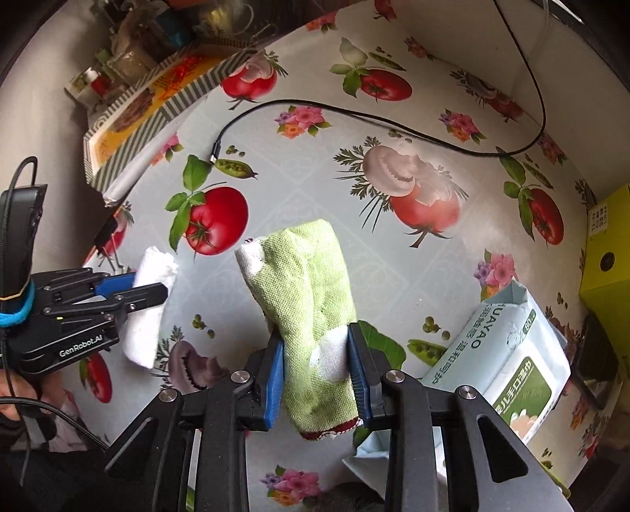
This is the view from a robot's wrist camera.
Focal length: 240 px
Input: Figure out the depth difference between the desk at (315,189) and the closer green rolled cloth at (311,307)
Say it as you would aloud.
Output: nine centimetres
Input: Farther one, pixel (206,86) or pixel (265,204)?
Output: pixel (206,86)
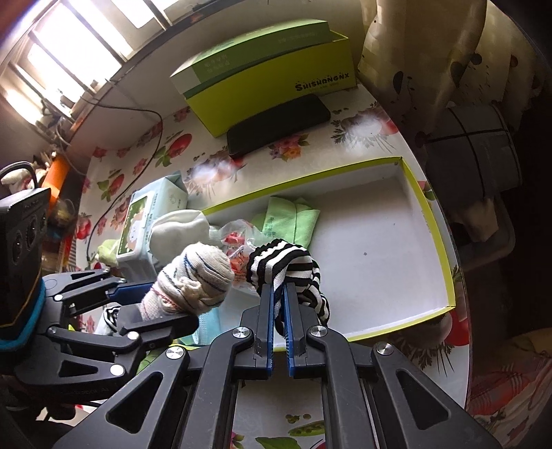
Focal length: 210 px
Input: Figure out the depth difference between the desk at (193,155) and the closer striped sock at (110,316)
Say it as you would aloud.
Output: thirteen centimetres
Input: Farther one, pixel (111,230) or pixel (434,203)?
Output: pixel (111,230)
